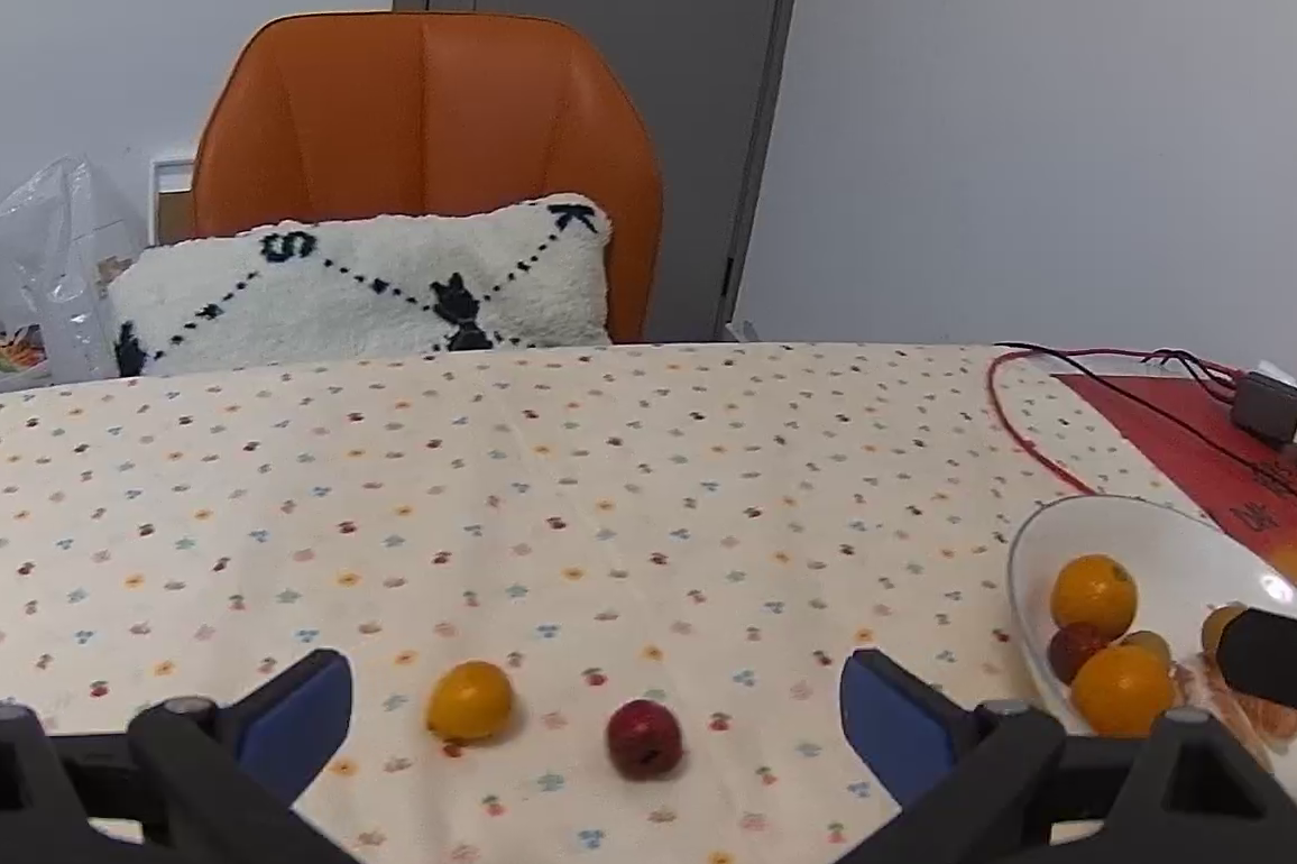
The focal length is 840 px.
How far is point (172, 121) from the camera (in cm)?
145.5
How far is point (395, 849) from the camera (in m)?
0.21
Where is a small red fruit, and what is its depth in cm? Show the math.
Position in the image: (644, 743)
Endpoints: (606, 746), (680, 731)
Span in pixels = √((680 − 606)² + (746 − 731)²) = 76 px
Actual span ≈ 2.3 cm
Depth = focal length × actual span ÷ span in pixels = 840 × 2.3 ÷ 76 = 25.4 cm
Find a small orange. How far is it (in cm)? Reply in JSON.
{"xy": [1093, 591], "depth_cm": 29.6}
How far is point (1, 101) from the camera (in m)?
1.28
